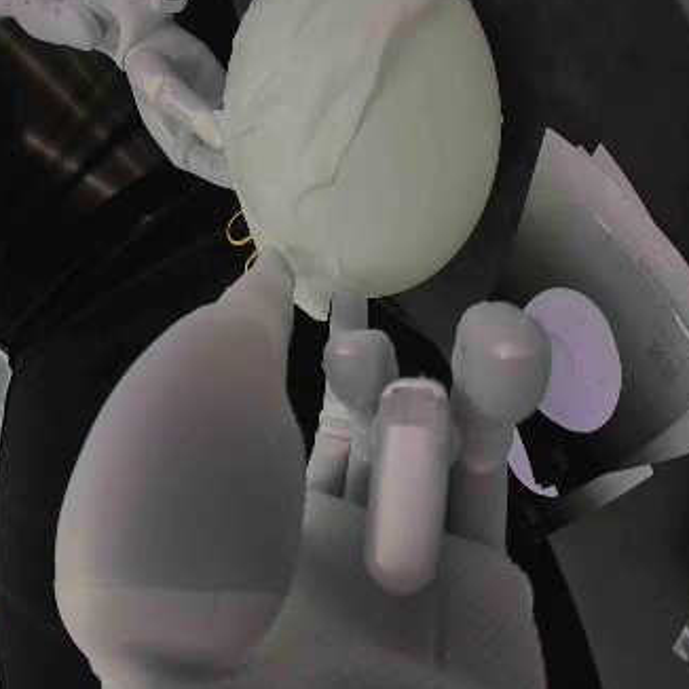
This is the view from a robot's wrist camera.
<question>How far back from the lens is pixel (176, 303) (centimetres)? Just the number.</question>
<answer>90.4</answer>
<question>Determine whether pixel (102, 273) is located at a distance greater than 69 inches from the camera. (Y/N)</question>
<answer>N</answer>
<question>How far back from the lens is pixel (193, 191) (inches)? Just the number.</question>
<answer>42.2</answer>
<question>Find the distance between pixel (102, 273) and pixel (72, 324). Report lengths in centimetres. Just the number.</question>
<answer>24.6</answer>
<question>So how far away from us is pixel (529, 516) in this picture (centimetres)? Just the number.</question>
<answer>27.1</answer>
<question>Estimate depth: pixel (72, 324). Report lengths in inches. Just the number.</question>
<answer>36.1</answer>
